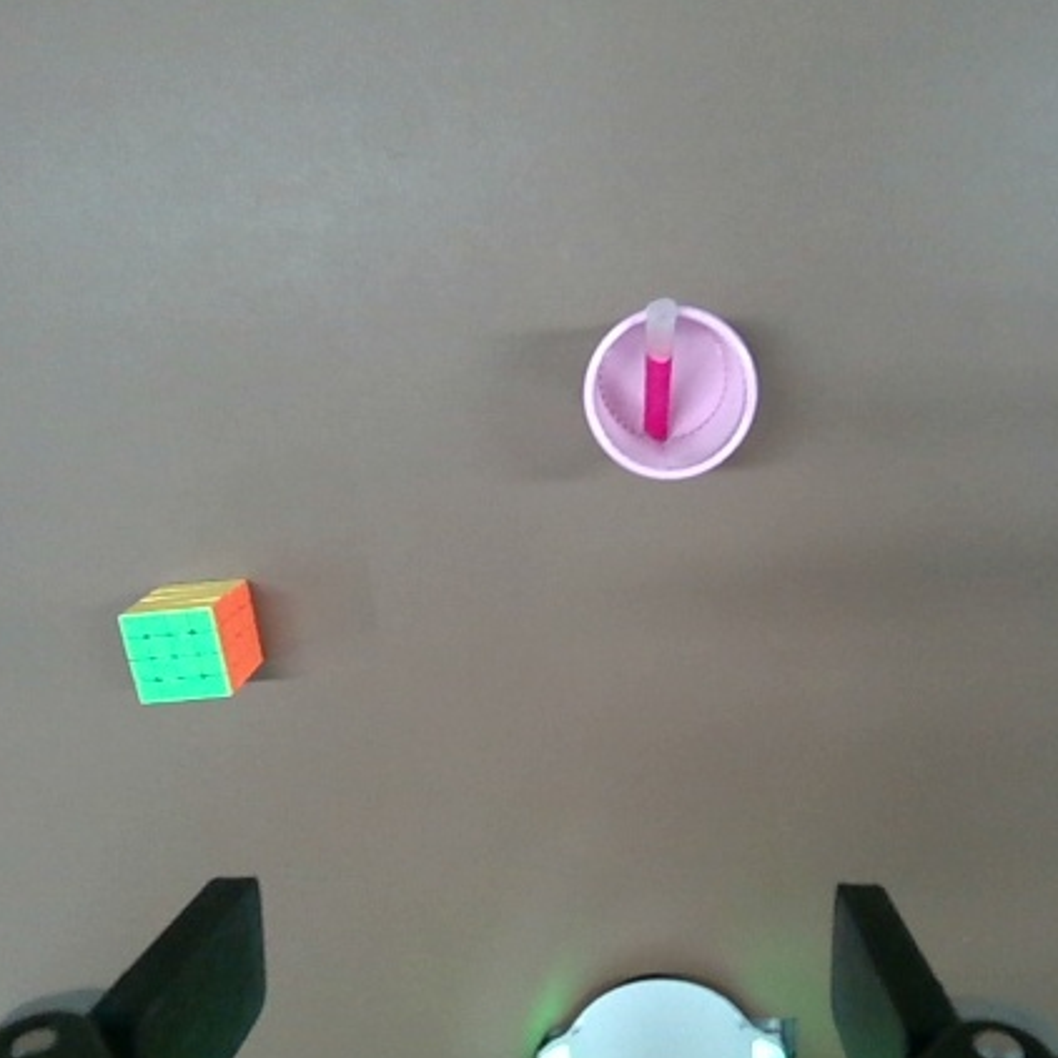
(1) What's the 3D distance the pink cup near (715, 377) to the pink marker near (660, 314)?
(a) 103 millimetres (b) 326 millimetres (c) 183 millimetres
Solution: (a) 103 millimetres
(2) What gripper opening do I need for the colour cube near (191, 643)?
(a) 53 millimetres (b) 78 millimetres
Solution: (b) 78 millimetres
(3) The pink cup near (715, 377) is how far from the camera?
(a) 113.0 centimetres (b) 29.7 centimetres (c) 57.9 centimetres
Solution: (c) 57.9 centimetres
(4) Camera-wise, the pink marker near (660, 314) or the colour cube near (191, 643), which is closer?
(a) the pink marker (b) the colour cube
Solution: (a) the pink marker
